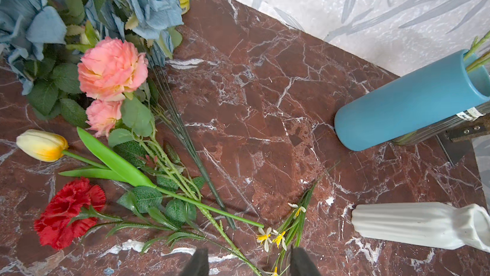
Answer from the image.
The gap from the gripper tips to the smaller bloom @ (x=264, y=237) is around 24 cm.
In the tool frame, the pink flower @ (x=111, y=68) is offset from the fingertips by 14 cm to the left, 6 cm up and 16 cm forward.
The gap between the jaw tips and the white vase is about 32 cm.
The left/right displacement of the red carnation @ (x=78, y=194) relative to the tool tip is 19 cm to the left.
The sideways correction needed to align the end effector with the yellow tulip is 25 cm to the left.
